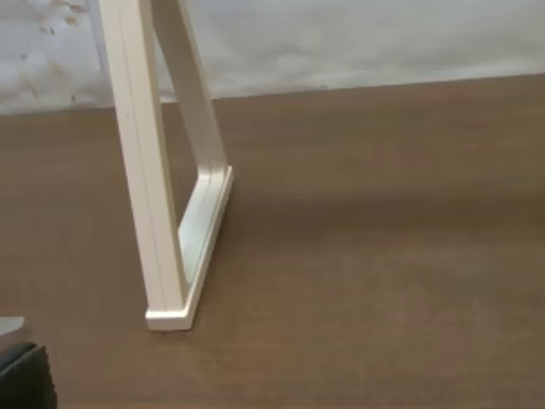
Question: What's the depth to point (344, 4)?
A) 57.8 centimetres
B) 36.1 centimetres
Answer: A

Question: Estimate the camera's range to point (58, 330).
A) 36.6 centimetres
B) 21.9 centimetres
Answer: A

Question: Point (146, 249): less than 70 centimetres from camera?
A) Yes
B) No
Answer: A

Question: Am I right that point (317, 76) is closer to the camera than point (247, 209), or not?
A) No
B) Yes
Answer: A

Question: How far does point (393, 112) lie from the point of view of this shot?
A) 276.5 centimetres
B) 94.7 centimetres
C) 161.8 centimetres
D) 55.5 centimetres
Answer: D

Question: Point (62, 22) closer than 40 centimetres to the lens?
A) No
B) Yes
Answer: A

Question: How long would a straight line from point (317, 76) to point (146, 249) be?
A) 34.5 centimetres
B) 16.8 centimetres
C) 8.2 centimetres
Answer: A

